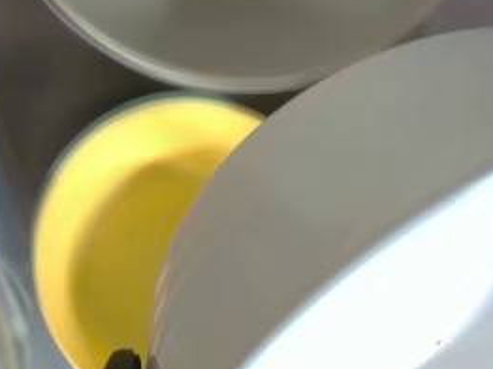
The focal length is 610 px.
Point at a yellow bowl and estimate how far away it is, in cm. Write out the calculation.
Pixel: (130, 174)
Endpoints: (58, 344), (180, 96)
Size in the image = sqrt((180 - 58)**2 + (344 - 96)**2) = 276 px
Real size ~ 10.4 cm
Depth = focal length * real size / size in the image = 610 * 10.4 / 276 = 23.0 cm
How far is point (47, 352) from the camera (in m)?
0.297
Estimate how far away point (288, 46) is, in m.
0.239
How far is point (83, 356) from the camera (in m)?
0.233
